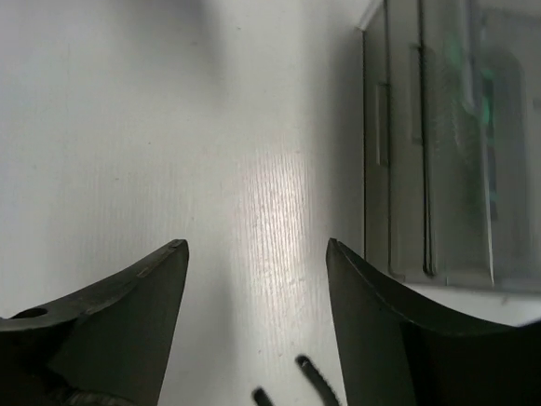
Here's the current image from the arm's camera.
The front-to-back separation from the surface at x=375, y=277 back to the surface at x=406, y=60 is 16.5 centimeters.
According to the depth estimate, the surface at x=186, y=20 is 33.8 centimeters from the camera.
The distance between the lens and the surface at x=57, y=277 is 28.3 centimeters.
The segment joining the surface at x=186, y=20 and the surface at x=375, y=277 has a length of 32.0 centimeters.
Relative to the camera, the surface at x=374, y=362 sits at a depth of 8.3 centimeters.
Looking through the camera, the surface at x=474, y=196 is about 18.9 centimeters away.
